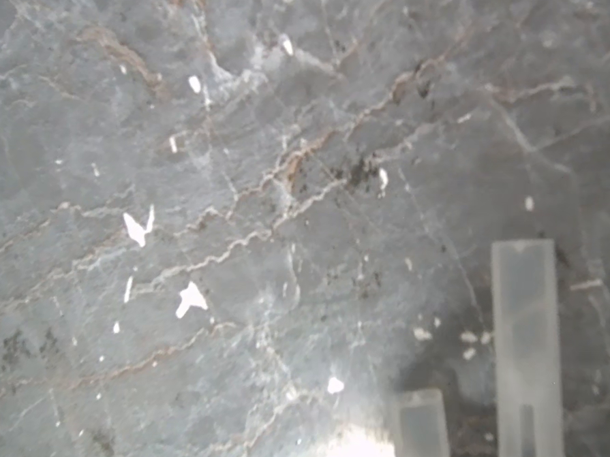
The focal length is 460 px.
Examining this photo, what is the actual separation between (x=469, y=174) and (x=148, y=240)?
90 millimetres

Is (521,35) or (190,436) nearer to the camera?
(521,35)

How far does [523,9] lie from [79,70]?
117 mm

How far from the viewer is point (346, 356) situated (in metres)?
0.11

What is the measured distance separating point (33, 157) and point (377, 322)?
116 mm

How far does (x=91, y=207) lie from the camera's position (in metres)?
0.15

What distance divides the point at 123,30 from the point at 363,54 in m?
0.07

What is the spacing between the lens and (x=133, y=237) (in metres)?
0.14

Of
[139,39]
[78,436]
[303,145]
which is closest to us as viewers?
[303,145]

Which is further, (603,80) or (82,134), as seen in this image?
(82,134)

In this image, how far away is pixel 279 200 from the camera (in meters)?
0.11

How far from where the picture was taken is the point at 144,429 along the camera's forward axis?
0.491ft

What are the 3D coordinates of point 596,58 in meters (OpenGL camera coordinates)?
(0.052, 0.028, -0.074)

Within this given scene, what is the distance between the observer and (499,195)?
8.6 centimetres

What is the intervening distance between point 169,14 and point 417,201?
75 millimetres

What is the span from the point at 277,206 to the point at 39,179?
8.4 centimetres

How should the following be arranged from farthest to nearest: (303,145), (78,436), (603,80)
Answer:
(78,436) → (303,145) → (603,80)

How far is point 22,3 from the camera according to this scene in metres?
0.15

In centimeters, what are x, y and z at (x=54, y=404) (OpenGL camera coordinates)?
(-8.0, -5.5, -17.1)

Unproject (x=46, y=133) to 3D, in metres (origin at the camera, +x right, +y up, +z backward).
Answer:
(-0.072, 0.025, -0.153)

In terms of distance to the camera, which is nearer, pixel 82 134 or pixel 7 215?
pixel 82 134

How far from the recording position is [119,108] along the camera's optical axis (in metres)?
0.14

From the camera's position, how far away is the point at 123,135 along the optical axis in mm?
138
